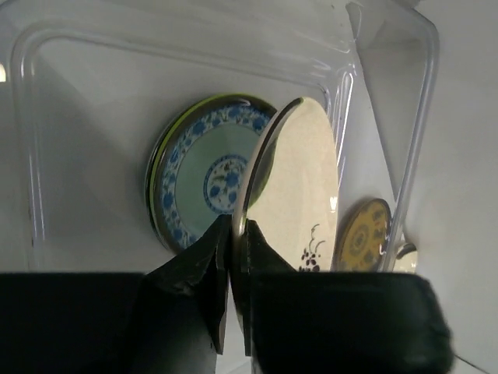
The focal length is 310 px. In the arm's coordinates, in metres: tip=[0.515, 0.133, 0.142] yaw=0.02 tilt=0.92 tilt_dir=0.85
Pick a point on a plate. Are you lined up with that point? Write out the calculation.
Plate: pixel (199, 157)
Where the gripper would land if lowered vertically: (151, 187)
Offset right in the image ≈ 0.040 m
Offset up in the image ≈ 0.017 m
Image right, in the arm's axes = (cos(yaw), sin(yaw)) = (cos(0.02), sin(0.02)) = (1.000, 0.020)
Image up, in the arm's axes = (-sin(yaw), cos(yaw)) = (-0.020, 1.000)
Move = offset right · image right + offset up · image up = 0.040 · (1.000, 0.020) + 0.017 · (-0.020, 1.000) = (0.040, 0.018) m
Target = tip + move = (0.515, 0.133) + (0.040, 0.018) = (0.555, 0.151) m
Distance to move = √(0.040² + 0.018²) = 0.044 m
Lined up (within 0.02 m)? 0.044 ≥ 0.02, so no
